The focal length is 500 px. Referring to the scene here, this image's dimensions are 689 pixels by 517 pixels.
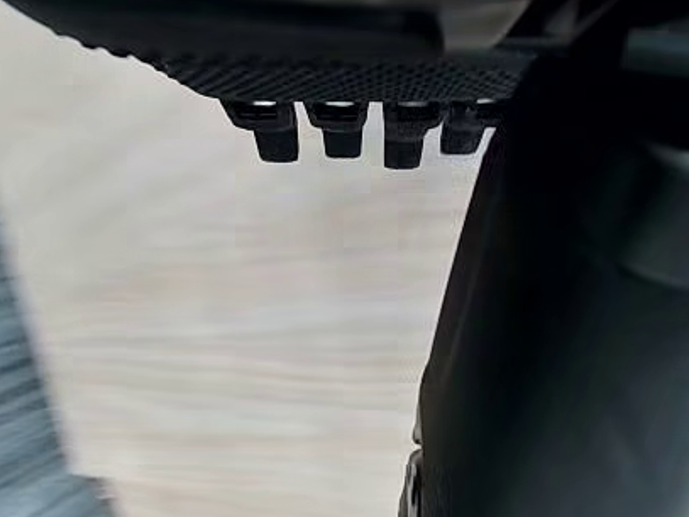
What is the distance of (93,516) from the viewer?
61.3cm

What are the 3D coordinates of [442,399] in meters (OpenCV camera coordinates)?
(0.013, 0.018, 0.065)

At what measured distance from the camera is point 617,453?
0.169 feet

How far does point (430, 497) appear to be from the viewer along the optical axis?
0.070 metres

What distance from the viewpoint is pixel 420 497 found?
0.075 meters

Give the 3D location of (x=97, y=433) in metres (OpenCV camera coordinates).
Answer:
(-0.284, 0.200, 0.597)

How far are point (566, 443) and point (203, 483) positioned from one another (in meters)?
0.560

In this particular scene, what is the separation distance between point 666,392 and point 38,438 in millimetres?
680

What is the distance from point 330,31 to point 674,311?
0.043 m

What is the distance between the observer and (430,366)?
0.071 meters

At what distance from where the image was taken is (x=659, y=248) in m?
0.042

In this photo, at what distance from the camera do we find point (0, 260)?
0.583 meters

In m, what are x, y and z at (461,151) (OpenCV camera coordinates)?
(0.033, -0.030, 0.139)

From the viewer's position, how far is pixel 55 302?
0.574 meters

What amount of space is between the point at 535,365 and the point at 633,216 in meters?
0.018

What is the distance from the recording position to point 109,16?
0.176 feet

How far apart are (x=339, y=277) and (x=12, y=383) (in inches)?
16.95

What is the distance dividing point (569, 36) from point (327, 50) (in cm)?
2.6
